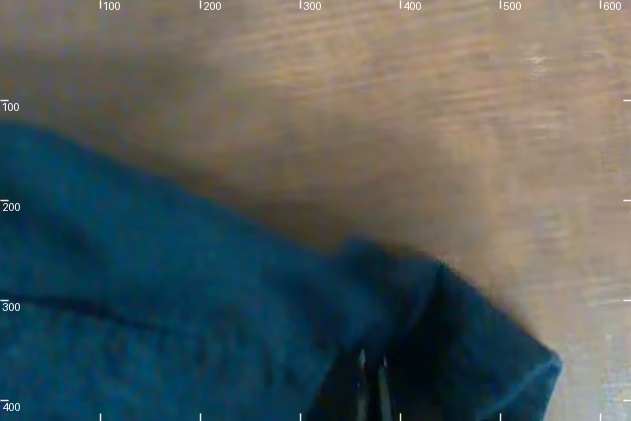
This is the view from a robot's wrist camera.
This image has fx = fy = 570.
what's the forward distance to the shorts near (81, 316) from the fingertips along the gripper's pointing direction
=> 18 millimeters.
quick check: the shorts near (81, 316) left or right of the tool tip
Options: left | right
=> left
